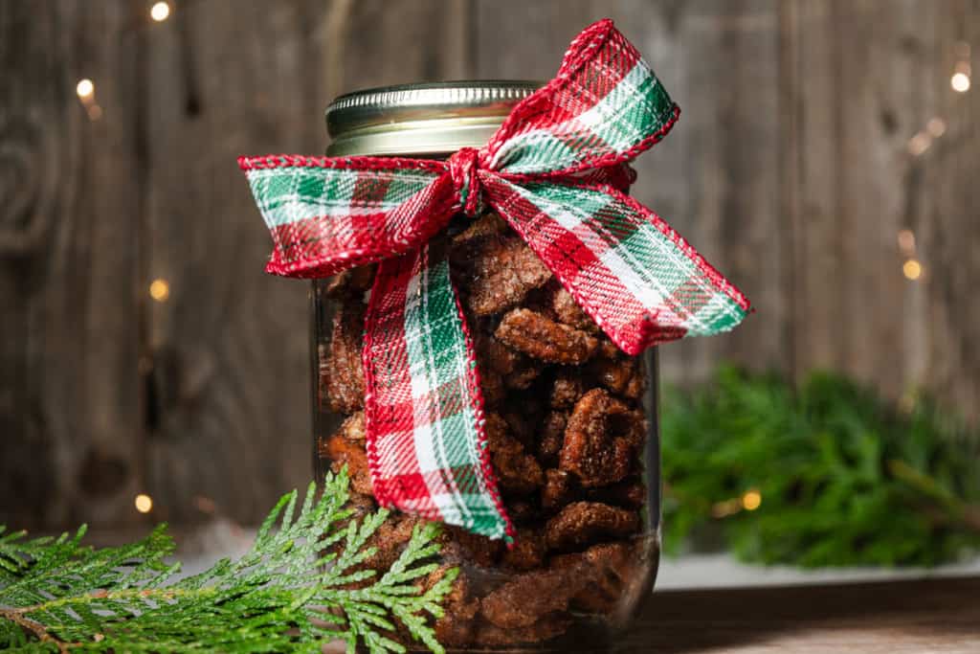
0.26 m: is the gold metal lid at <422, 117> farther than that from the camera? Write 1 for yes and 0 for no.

1

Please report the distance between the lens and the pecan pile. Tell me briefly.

Depth: 0.534 m.

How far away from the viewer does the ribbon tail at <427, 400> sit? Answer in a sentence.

The depth is 0.534 m.

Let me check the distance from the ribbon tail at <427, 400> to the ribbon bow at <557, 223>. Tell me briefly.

0.069 m

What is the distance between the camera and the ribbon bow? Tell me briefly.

0.535 m or so.

